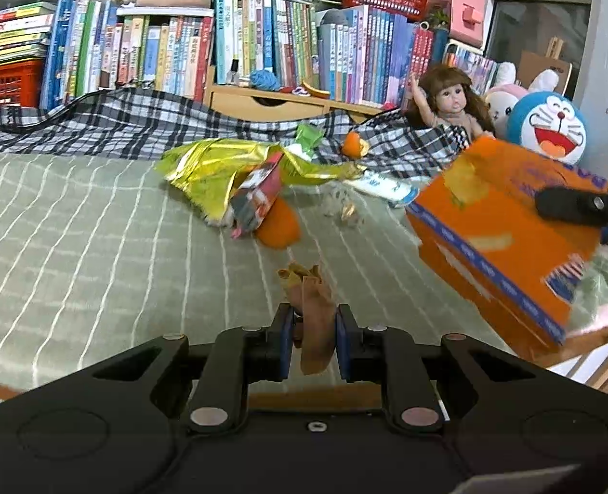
Q1. The spot at pixel 343,457 and the spot at pixel 160,95: which of them is farther from the lens?
A) the spot at pixel 343,457
B) the spot at pixel 160,95
A1. B) the spot at pixel 160,95

Q2. The spot at pixel 263,244 and the spot at pixel 563,22: which of them is farther from the lens?
A) the spot at pixel 263,244
B) the spot at pixel 563,22
A2. B) the spot at pixel 563,22

Q3. Estimate the camera's range to the spot at pixel 449,45.
A) 132 cm
B) 37 cm
C) 70 cm
A3. C) 70 cm

Q4. How far is the spot at pixel 563,22 located from the spot at pixel 449,45?
A) 31 cm
B) 63 cm
A4. A) 31 cm

Q5. Guess how far the spot at pixel 562,3 is from the lens.
A) 25 cm
B) 54 cm
C) 12 cm
D) 5 cm
A5. B) 54 cm

Q6. Guess how far the spot at pixel 333,42 is from the lens.
A) 67 cm
B) 319 cm
C) 146 cm
A6. A) 67 cm

Q7. Estimate how far the spot at pixel 333,42 lies from the spot at pixel 343,457 in the physical scene.
A) 77 cm
B) 25 cm
C) 44 cm
A7. A) 77 cm

